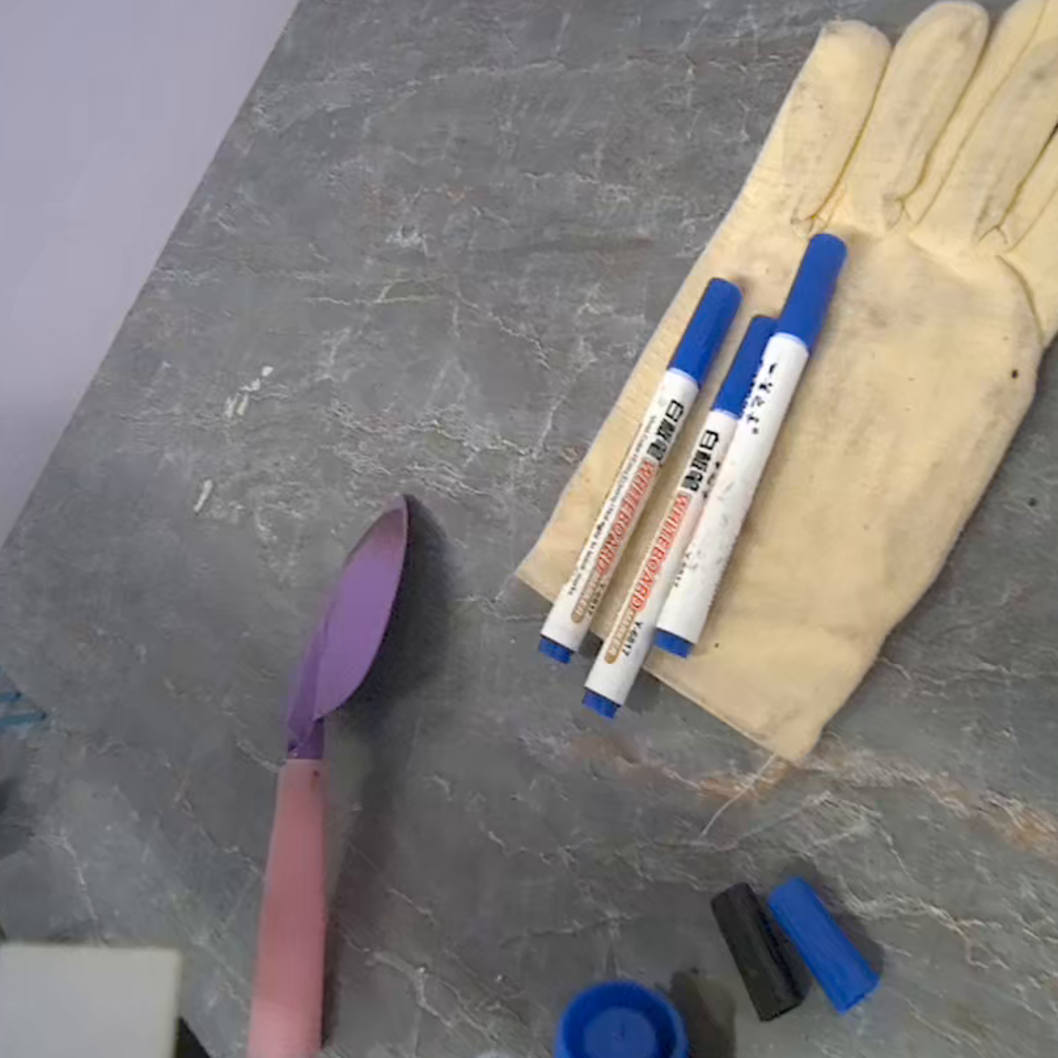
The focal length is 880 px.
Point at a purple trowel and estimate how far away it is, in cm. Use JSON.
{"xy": [343, 650], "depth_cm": 33.7}
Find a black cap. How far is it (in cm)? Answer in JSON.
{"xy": [753, 944], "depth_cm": 25.0}
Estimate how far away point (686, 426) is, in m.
0.312
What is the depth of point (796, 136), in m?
0.315
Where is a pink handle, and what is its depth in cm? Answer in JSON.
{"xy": [299, 858], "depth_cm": 32.4}
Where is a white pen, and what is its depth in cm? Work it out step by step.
Location: (710, 322)
Edge pixels: (551, 657), (730, 282)
Span in pixels = √((730 - 551)² + (657 - 282)²) = 416 px
Real span ≈ 13.7 cm
Distance = focal length · real span / span in pixels = 880 · 13.7 / 416 = 29.0 cm
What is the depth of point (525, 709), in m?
0.323
